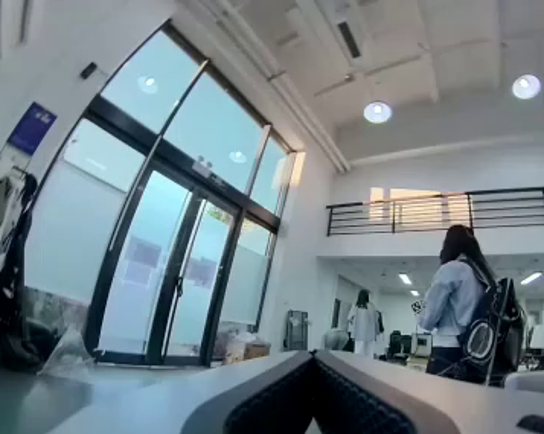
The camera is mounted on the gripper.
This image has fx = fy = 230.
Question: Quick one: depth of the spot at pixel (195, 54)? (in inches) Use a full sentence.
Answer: From where the picture was taken, the spot at pixel (195, 54) is about 127.8 inches away.

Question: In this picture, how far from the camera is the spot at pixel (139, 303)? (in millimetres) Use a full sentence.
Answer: The spot at pixel (139, 303) sits 2457 millimetres from the camera.

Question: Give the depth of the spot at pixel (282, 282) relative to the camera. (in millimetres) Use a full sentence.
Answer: The z-distance from the camera to the spot at pixel (282, 282) is 4073 millimetres.

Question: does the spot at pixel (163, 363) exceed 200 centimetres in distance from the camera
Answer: yep

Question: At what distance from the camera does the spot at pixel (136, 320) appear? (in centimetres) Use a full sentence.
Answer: From where the picture was taken, the spot at pixel (136, 320) is about 239.8 centimetres away.

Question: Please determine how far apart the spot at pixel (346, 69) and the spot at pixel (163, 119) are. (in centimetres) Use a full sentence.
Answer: A string stretched from the spot at pixel (346, 69) to the spot at pixel (163, 119) would measure 332.9 centimetres.

